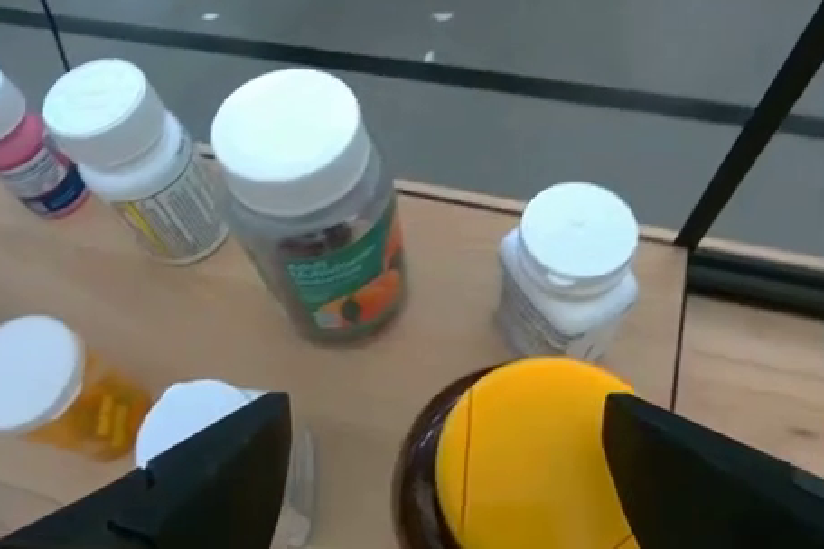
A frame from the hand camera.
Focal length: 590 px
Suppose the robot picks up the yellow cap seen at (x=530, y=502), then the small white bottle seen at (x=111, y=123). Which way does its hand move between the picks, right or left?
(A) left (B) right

A

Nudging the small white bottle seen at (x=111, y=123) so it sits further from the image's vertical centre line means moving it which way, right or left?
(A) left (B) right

A

